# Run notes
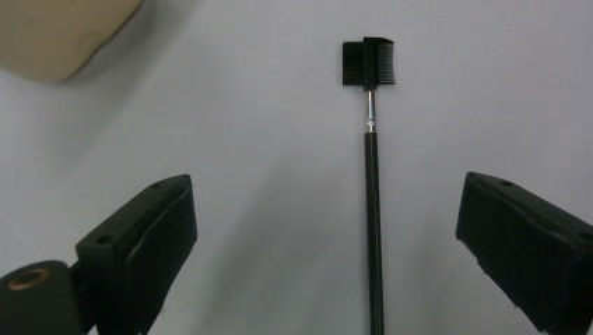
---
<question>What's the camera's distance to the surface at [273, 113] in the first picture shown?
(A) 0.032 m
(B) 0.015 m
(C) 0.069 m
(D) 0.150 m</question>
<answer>(D) 0.150 m</answer>
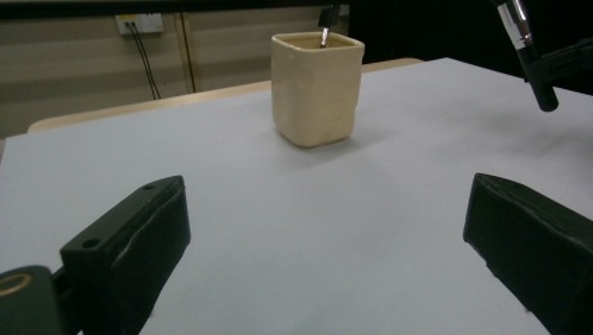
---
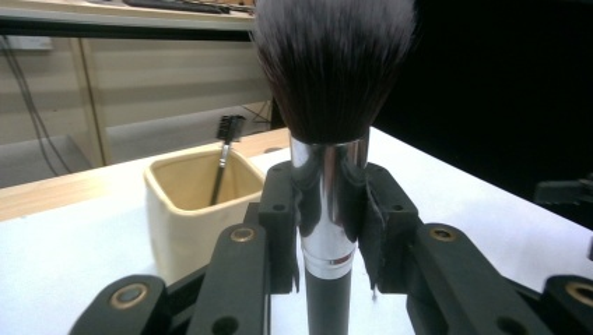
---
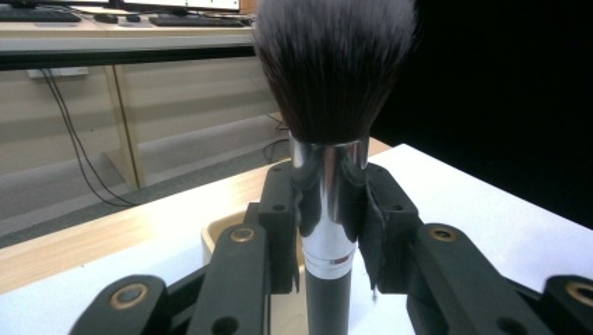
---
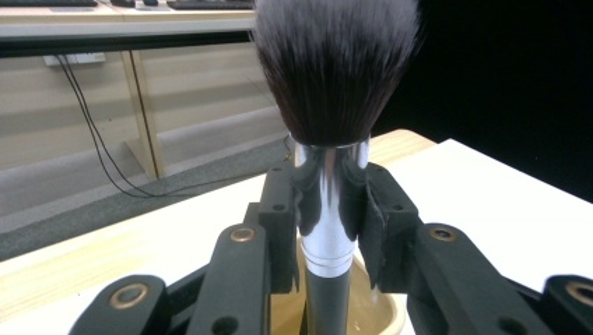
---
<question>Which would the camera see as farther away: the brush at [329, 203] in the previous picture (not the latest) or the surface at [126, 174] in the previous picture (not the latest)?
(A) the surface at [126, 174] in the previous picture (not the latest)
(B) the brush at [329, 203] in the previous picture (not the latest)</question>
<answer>(A) the surface at [126, 174] in the previous picture (not the latest)</answer>
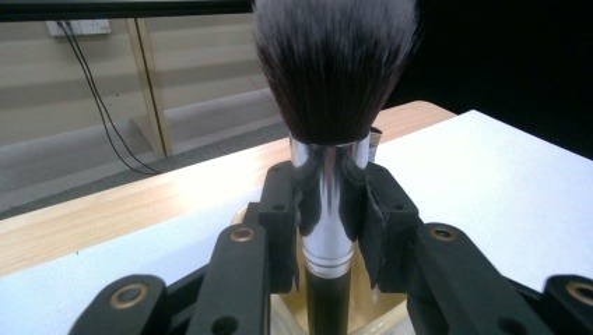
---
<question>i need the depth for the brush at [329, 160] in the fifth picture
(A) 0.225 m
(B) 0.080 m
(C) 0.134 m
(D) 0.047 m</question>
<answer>(B) 0.080 m</answer>
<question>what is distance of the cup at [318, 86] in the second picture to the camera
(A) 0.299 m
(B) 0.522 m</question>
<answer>(A) 0.299 m</answer>
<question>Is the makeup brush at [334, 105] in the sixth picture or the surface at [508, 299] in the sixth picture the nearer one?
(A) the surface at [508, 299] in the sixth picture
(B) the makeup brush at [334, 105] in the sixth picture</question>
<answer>(A) the surface at [508, 299] in the sixth picture</answer>
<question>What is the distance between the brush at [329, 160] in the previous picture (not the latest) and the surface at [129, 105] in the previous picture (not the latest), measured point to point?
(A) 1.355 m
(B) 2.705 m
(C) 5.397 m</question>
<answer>(A) 1.355 m</answer>
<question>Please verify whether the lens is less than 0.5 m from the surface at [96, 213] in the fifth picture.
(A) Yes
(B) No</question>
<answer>(B) No</answer>
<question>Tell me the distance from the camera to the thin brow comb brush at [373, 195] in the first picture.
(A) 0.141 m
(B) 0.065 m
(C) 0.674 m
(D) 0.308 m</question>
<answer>(A) 0.141 m</answer>
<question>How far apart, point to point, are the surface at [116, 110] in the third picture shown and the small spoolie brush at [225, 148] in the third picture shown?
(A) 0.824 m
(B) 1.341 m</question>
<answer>(B) 1.341 m</answer>
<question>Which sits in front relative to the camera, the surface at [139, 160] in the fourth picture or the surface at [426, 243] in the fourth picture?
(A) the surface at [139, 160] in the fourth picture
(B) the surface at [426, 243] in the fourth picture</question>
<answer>(B) the surface at [426, 243] in the fourth picture</answer>
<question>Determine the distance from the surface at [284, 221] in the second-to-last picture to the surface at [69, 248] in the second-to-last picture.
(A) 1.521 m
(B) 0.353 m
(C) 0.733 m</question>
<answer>(B) 0.353 m</answer>
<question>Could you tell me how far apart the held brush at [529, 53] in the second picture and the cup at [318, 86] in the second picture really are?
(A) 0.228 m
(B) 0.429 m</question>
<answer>(A) 0.228 m</answer>
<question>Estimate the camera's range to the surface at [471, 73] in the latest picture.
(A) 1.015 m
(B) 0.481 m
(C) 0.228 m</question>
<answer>(A) 1.015 m</answer>
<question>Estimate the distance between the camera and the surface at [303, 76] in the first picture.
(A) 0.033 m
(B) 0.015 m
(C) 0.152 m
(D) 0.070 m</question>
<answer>(C) 0.152 m</answer>
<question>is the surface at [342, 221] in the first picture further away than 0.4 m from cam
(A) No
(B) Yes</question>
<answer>(A) No</answer>
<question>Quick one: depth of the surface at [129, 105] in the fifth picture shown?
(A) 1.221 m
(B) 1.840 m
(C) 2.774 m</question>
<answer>(A) 1.221 m</answer>
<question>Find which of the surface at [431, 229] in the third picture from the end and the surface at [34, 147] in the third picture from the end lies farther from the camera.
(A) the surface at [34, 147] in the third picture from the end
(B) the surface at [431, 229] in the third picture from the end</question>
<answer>(A) the surface at [34, 147] in the third picture from the end</answer>
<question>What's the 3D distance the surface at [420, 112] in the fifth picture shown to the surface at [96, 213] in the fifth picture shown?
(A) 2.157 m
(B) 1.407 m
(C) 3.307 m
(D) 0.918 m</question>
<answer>(B) 1.407 m</answer>
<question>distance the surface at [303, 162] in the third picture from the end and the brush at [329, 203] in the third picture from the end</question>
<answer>0.014 m</answer>
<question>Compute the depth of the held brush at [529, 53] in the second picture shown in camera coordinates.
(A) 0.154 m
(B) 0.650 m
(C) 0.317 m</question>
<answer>(C) 0.317 m</answer>
